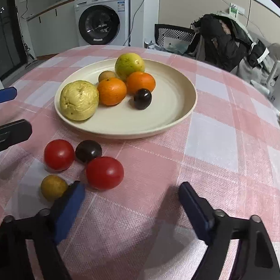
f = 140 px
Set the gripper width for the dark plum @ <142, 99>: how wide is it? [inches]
Roughly 1.0 in
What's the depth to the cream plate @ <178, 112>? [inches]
Roughly 7.1 in
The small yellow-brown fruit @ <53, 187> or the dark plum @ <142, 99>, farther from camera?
The dark plum
